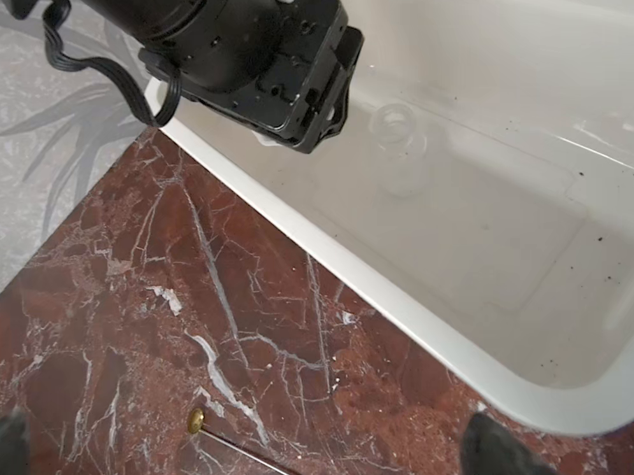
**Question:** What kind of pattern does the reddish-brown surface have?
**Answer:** It has a marble-like pattern with pale, irregular veins running through it.

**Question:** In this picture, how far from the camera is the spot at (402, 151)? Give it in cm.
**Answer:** I'd estimate 42.4 centimeters.

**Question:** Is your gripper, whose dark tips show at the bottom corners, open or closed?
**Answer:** It is open.

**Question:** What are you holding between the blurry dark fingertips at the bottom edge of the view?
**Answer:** You don't appear to be holding anything between them.

